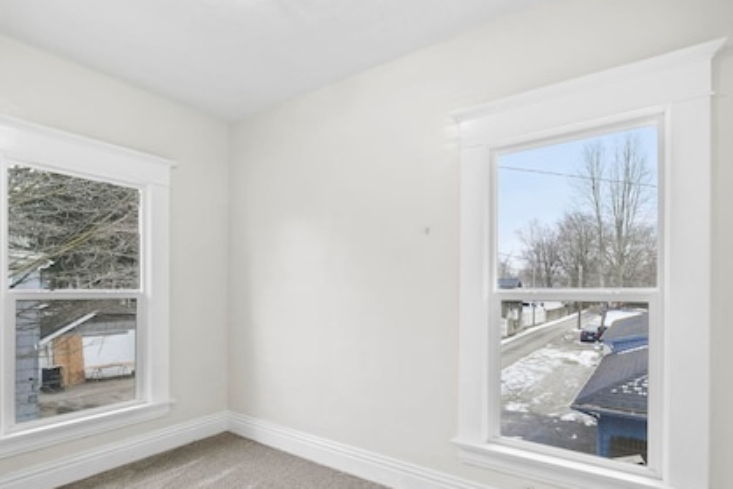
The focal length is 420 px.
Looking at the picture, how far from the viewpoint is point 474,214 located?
2.22 metres

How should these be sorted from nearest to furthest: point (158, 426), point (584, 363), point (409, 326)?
point (584, 363)
point (409, 326)
point (158, 426)

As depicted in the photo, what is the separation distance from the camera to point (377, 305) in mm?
2570

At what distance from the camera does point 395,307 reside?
2.49 meters

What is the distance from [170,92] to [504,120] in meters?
2.33

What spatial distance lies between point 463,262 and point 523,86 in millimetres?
914

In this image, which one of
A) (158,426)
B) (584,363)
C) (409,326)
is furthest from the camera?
(158,426)

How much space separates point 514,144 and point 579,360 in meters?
1.11

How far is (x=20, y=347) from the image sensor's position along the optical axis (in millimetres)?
2499

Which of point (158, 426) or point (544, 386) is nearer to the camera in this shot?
point (544, 386)

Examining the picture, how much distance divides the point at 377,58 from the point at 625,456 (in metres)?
2.51

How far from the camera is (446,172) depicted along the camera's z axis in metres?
2.37

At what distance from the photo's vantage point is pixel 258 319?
3250 millimetres

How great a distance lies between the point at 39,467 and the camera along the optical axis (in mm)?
2402

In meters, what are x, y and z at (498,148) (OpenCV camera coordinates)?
(0.69, -0.48, 2.21)

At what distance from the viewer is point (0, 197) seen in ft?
8.00

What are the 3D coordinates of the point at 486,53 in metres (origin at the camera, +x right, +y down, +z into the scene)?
(0.64, -0.98, 2.31)

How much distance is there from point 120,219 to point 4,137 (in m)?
0.74

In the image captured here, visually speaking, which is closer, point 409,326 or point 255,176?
point 409,326

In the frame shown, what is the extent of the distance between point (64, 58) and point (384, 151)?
2.01m

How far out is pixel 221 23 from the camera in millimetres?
2407

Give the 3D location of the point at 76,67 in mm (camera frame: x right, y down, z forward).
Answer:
(-1777, -1059, 2825)

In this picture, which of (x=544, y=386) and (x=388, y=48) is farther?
(x=388, y=48)
